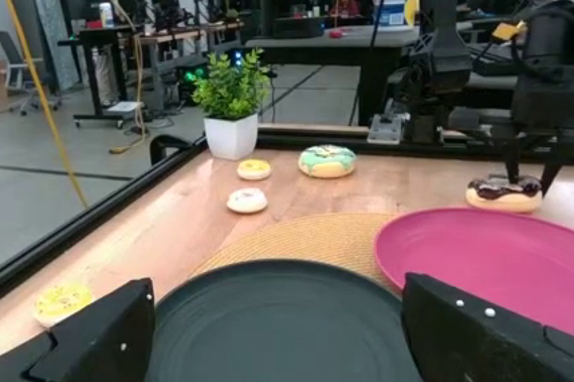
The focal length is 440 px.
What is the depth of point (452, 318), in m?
0.08
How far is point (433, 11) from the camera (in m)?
0.61
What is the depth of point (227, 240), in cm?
47.8
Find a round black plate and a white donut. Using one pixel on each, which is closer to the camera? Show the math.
Round black plate: pixel (282, 371), depth: about 28.7 cm
White donut: pixel (247, 200), depth: about 54.1 cm
Comparison: 28.7 < 54.1
Answer: round black plate
